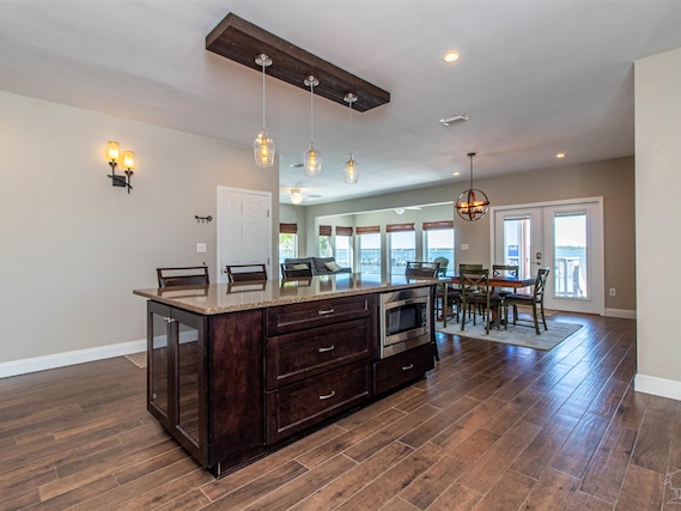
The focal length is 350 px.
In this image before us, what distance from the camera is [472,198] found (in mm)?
5448

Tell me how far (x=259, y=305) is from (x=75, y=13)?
2206mm

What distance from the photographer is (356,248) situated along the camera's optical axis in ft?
40.2

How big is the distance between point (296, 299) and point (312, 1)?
5.86 feet

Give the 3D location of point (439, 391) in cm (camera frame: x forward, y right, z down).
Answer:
(278, 81, 111)

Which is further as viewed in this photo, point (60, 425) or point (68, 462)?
point (60, 425)

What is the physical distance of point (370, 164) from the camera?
20.1ft

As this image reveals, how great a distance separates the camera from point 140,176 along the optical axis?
4139mm

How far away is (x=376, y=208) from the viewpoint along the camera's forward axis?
9417 mm

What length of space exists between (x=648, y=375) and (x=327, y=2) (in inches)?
142

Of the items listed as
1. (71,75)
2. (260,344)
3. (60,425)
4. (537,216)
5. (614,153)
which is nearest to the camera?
(260,344)

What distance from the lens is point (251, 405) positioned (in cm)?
185

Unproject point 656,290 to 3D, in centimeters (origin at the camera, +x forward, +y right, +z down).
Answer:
(266, 249, 27)

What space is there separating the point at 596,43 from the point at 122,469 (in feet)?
13.5

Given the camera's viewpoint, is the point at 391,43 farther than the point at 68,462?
Yes

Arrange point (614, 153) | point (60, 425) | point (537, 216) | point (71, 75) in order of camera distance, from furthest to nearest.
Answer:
point (537, 216)
point (614, 153)
point (71, 75)
point (60, 425)

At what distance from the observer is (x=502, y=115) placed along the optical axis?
387cm

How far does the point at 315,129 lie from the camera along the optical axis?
4364 millimetres

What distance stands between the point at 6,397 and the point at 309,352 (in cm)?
262

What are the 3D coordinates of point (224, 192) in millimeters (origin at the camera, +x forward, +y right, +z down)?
(4864, -1617, -887)

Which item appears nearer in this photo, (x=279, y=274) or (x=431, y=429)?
(x=431, y=429)

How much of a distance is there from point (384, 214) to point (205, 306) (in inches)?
401

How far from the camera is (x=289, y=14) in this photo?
86.4 inches
